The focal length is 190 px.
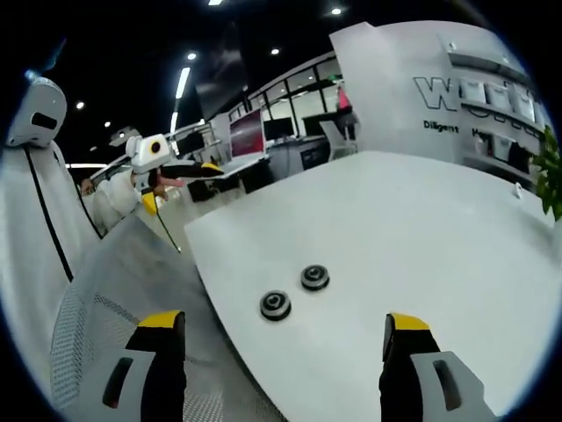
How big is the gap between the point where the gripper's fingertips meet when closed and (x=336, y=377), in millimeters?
115

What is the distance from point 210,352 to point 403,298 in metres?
0.279

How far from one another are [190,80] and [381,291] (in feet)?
13.635

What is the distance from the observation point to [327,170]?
0.815 metres

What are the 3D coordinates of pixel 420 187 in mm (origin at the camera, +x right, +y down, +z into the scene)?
(444, -116, 474)

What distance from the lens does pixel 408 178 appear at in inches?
21.77

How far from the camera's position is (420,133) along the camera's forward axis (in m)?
1.073

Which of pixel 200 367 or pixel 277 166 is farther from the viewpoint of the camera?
pixel 277 166

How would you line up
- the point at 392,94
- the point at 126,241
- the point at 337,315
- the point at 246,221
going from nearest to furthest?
the point at 337,315 < the point at 126,241 < the point at 246,221 < the point at 392,94

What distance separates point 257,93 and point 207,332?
201.34 inches

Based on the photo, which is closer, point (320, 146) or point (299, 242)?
point (299, 242)

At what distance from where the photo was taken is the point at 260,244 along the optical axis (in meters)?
0.397

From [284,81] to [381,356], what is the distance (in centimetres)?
452.4

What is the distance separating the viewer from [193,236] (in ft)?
1.678

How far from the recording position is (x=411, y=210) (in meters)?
0.378

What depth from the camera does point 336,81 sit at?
96.40 inches

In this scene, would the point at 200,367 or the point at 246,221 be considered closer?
the point at 200,367

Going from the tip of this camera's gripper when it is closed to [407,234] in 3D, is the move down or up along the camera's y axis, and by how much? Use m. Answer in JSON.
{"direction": "up", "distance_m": 0.040}

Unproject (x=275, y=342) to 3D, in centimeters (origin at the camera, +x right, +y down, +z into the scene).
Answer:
(-1.0, 14.7, 19.6)

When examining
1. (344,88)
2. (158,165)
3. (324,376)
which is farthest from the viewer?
(344,88)

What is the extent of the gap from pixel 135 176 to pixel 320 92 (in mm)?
3632

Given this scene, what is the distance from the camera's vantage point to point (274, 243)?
1.275ft

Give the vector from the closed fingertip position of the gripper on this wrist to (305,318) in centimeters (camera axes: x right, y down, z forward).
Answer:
(2.5, 6.3, 9.5)

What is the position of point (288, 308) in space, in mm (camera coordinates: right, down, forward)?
(7, 111, 226)

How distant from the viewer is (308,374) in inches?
5.92

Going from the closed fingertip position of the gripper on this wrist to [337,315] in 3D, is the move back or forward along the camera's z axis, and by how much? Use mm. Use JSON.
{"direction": "forward", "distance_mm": 87}

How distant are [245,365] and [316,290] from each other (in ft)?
0.489
